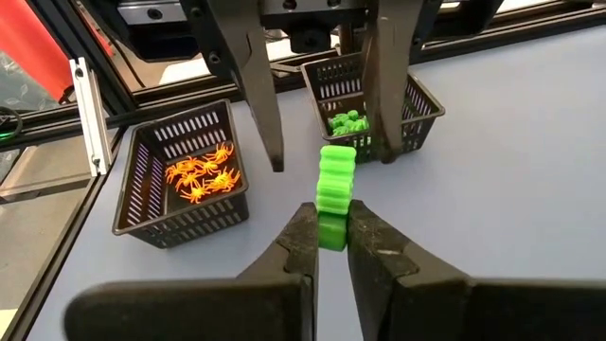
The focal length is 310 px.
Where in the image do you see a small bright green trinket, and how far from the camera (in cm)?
[335, 180], 9.8 cm

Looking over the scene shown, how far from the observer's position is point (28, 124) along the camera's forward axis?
489 millimetres

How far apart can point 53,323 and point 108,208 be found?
120mm

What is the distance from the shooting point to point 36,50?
2063 millimetres

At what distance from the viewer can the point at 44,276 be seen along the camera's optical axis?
11.24 inches

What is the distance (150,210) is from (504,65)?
0.460 m

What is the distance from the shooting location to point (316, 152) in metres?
0.343

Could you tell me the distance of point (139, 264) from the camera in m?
0.278

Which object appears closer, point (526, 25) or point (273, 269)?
point (273, 269)

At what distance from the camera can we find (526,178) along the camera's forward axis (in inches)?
10.66

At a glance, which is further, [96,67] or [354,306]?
[96,67]

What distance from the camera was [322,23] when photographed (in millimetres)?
151

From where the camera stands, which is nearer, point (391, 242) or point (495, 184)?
point (391, 242)

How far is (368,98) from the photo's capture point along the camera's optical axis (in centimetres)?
12.9

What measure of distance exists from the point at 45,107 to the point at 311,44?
8.372ft

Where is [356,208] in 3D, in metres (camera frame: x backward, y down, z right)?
(-0.099, 0.013, 0.018)

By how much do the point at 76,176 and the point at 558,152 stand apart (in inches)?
81.32

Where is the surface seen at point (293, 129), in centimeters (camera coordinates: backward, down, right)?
(-38.1, -4.8, -1.1)
